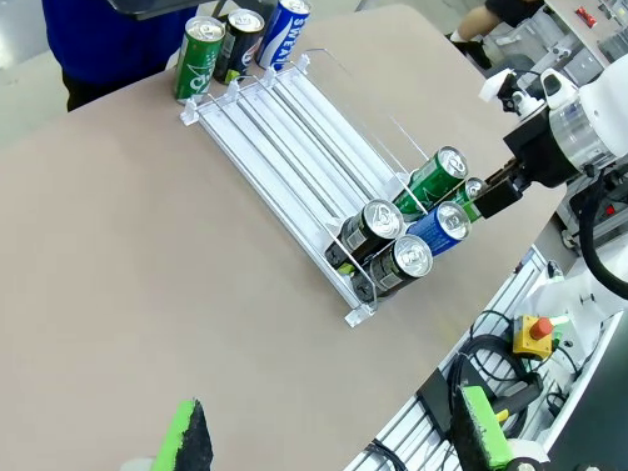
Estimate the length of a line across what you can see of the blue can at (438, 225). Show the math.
Real span ≈ 5.0 cm
Edge pixels: (429, 213), (454, 246)
Apparent span = sqrt((454 - 429)^2 + (246 - 213)^2) = 41 px
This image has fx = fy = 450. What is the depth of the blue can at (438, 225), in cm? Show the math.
Distance from the camera = focal length * real span / apparent span = 450 * 5.0 / 41 = 54.9 cm
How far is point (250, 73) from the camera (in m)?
0.674
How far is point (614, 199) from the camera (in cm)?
198.7
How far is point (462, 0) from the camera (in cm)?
270.0
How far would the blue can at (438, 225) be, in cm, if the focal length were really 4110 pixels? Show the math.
Distance from the camera = focal length * real span / apparent span = 4110 * 5.0 / 41 = 501.2 cm
